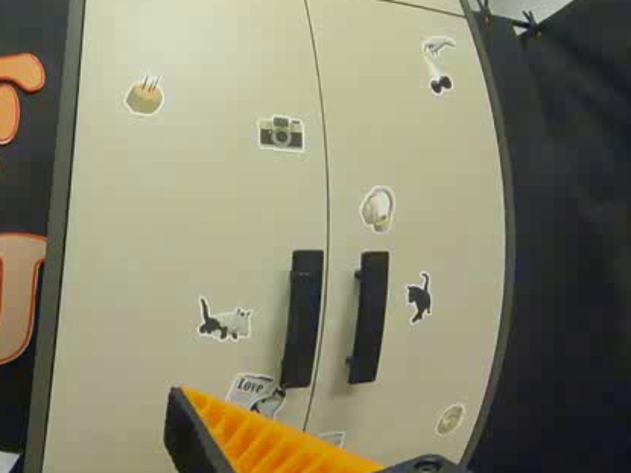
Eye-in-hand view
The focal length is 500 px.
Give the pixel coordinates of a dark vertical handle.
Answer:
x=301, y=317
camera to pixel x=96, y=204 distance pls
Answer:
40.5 cm
